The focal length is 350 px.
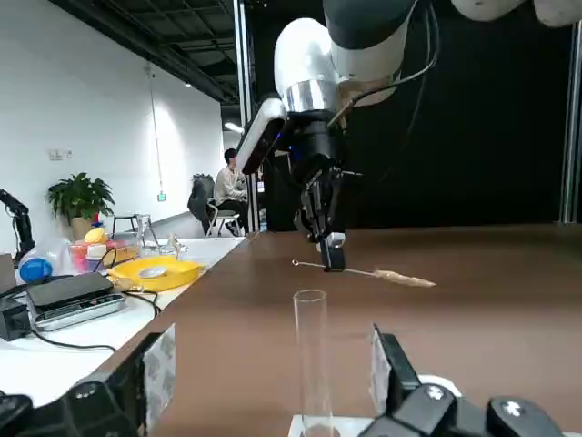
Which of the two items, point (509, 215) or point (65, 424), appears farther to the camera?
point (509, 215)

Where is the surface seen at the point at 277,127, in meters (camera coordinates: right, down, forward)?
(-0.020, -0.128, 0.473)

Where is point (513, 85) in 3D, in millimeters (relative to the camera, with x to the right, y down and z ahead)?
(761, -477, 1205)

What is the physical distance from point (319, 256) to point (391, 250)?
211 millimetres

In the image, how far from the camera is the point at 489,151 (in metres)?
1.264

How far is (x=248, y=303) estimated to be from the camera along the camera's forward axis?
0.663m

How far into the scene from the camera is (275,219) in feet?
4.703

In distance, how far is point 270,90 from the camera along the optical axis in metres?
1.329

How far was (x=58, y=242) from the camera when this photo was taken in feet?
3.143

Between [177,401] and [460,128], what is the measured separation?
126.2 cm

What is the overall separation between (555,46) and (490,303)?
1.056 metres

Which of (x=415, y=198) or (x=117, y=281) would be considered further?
(x=415, y=198)

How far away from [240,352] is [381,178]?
3.326 ft

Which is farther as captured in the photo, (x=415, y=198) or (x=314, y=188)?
(x=415, y=198)

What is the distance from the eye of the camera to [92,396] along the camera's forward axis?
3.70 inches

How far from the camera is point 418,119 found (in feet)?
4.203

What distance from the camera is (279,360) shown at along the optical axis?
465mm

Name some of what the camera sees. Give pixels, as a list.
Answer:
- clear test tube (311,346)
- person (232,186)
